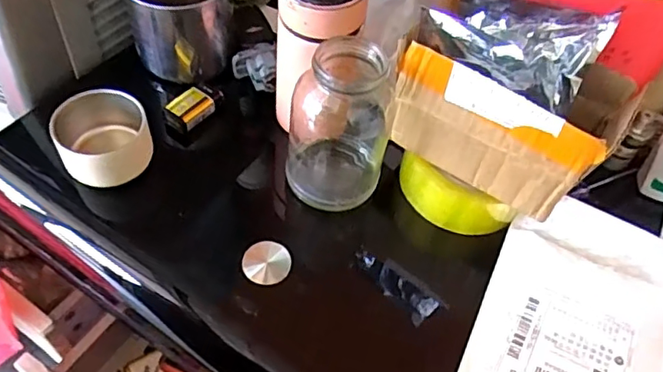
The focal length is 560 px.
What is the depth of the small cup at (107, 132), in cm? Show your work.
Endpoints: (50, 138), (152, 138)
Physical size ≈ 7.8 cm
Apparent size = 152 − 50 = 102 px
Depth = focal length × physical size / apparent size = 560 × 7.8 / 102 = 42.8 cm
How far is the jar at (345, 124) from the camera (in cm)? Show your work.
Endpoints: (348, 36), (331, 211)
Physical size ≈ 13.1 cm
Apparent size = √((348 − 331)² + (211 − 36)²) = 176 px
Depth = focal length × physical size / apparent size = 560 × 13.1 / 176 = 41.7 cm
